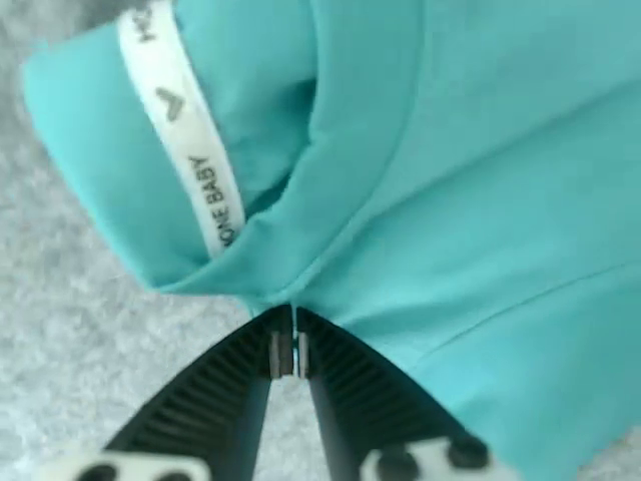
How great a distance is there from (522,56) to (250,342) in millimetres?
95

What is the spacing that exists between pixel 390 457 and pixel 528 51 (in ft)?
0.310

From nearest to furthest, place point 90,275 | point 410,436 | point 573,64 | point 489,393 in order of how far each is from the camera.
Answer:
point 410,436 < point 573,64 < point 90,275 < point 489,393

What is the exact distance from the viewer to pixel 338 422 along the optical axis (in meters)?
0.090

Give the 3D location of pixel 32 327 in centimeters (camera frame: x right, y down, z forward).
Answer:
(-8.7, 2.6, 13.7)

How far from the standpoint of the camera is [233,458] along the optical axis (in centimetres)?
8.1

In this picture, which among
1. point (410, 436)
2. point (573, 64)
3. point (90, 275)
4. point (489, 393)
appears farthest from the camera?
point (489, 393)

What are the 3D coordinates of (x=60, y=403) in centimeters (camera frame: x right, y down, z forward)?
(-8.6, 5.4, 15.2)

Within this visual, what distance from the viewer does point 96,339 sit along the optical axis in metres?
0.141

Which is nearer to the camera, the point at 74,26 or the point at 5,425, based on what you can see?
the point at 74,26

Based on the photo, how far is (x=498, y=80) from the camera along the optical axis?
0.107 meters

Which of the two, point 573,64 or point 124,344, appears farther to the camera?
point 124,344

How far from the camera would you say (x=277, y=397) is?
156 mm

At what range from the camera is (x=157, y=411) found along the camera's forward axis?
0.293 feet

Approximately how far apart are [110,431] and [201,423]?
0.308 feet

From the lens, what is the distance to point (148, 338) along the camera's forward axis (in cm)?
14.1

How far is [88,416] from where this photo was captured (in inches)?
6.11

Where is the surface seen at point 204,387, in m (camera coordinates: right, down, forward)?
(-0.024, 0.031, 0.097)

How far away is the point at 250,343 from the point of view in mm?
113

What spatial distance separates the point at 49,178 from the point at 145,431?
7.0 cm

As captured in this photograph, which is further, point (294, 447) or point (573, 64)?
point (294, 447)

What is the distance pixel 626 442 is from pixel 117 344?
0.196 meters

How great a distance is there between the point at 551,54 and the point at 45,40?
0.116 m
